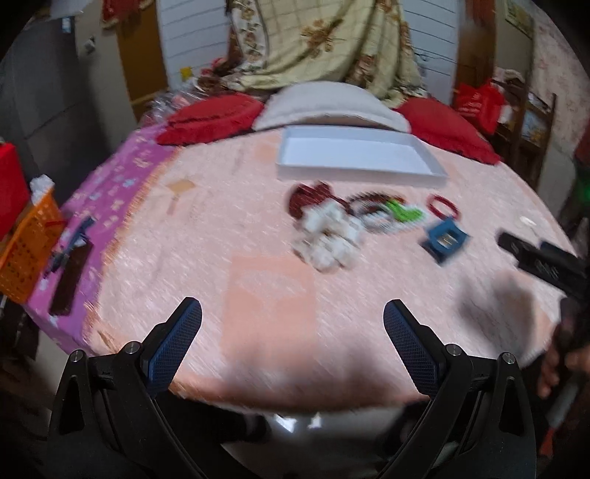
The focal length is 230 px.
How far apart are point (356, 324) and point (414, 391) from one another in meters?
0.098

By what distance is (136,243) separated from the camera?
1.014 feet

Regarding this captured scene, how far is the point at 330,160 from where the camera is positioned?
0.444m

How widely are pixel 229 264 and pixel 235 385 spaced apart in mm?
147

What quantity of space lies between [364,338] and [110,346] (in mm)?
292

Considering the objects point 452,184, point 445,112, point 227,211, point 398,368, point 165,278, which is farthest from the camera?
point 445,112

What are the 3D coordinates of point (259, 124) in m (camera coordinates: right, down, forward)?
(-0.087, -0.317, 0.555)

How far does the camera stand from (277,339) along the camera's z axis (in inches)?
8.26

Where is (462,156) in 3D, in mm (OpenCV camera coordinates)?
(500, -251, 493)

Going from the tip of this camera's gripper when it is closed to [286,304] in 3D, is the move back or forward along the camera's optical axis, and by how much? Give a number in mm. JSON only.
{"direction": "forward", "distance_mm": 105}

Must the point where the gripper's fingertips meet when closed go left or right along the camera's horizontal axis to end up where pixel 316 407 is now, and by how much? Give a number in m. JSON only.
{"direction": "right", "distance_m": 0.023}

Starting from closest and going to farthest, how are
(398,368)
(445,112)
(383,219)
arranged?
(398,368) < (383,219) < (445,112)

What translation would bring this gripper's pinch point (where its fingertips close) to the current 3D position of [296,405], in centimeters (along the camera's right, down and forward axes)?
(0.5, 11.5, 3.8)

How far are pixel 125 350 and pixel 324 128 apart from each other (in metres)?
0.572

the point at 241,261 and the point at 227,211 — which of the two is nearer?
the point at 241,261

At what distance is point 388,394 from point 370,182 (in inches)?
13.29

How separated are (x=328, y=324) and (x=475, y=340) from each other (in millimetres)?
182

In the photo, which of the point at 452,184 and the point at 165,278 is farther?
the point at 452,184

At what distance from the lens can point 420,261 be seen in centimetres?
26.4

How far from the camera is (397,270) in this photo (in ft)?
0.843

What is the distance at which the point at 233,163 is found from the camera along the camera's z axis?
453 millimetres

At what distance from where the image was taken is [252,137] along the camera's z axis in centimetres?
53.8

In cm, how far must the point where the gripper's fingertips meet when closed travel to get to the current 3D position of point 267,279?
13.2

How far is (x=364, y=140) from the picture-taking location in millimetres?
515

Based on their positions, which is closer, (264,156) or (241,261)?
(241,261)

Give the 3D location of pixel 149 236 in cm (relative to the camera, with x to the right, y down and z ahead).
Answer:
(-23.3, -0.9, 31.9)

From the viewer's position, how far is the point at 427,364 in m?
0.063
